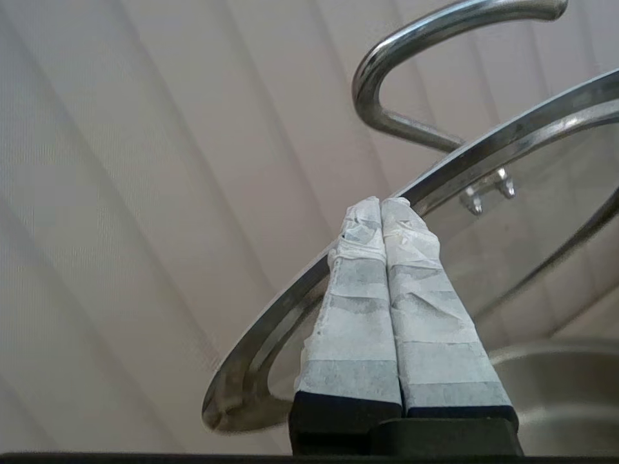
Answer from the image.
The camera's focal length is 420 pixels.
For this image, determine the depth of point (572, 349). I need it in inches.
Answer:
The camera is 14 in from point (572, 349).
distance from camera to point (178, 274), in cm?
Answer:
Around 37 cm.
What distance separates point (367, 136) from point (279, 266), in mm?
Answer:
145 mm
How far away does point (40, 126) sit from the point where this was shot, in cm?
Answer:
Point (40, 126) sits about 31 cm away.
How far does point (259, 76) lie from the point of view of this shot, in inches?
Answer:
It's about 14 in away.
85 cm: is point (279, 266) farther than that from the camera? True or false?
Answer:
False
